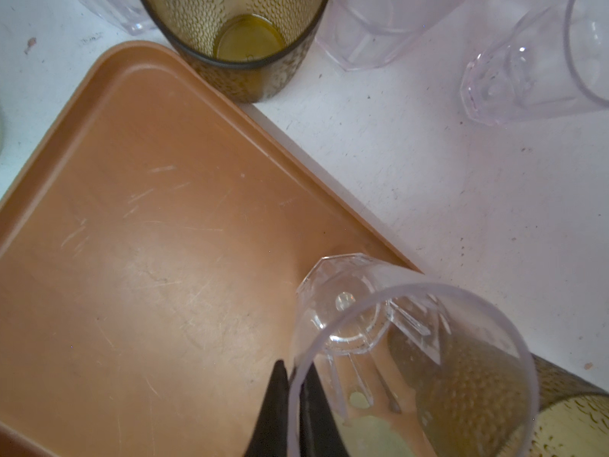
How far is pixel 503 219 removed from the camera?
20.3 centimetres

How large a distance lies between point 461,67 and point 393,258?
133 mm

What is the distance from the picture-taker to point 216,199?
0.168 meters

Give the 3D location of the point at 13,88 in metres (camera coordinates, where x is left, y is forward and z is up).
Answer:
(0.178, 0.146, 0.080)

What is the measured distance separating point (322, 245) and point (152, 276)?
0.118 metres

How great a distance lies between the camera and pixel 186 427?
0.604 feet

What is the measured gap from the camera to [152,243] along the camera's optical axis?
0.542 feet

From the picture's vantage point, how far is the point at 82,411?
6.76 inches

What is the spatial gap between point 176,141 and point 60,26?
9.1cm

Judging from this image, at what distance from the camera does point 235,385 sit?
0.186 m

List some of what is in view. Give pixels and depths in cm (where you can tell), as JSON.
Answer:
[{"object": "tray", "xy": [161, 270], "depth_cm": 16.8}, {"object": "clear faceted glass", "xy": [355, 317]}]

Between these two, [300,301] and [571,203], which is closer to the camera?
[300,301]

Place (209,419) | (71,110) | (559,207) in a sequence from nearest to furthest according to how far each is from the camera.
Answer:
(71,110) < (209,419) < (559,207)

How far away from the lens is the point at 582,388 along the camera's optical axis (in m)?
0.106

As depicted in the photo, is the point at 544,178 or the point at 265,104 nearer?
the point at 265,104

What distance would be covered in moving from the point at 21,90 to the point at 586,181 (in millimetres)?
398

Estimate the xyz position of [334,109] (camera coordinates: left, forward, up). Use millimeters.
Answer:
(-20, 175, 75)

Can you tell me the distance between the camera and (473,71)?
18.5cm
